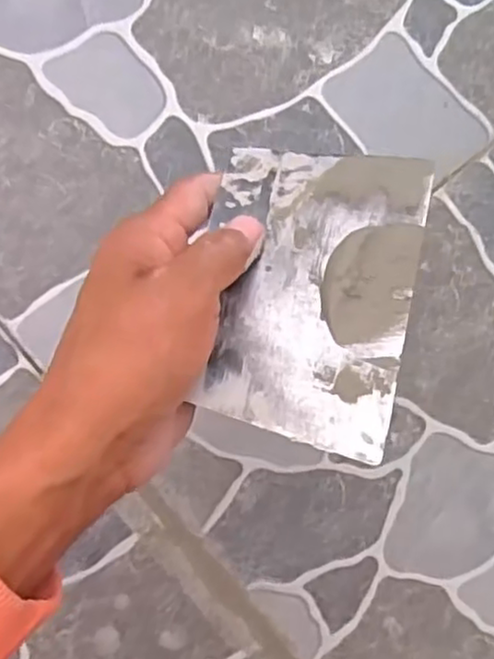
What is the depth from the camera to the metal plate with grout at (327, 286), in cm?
28.7
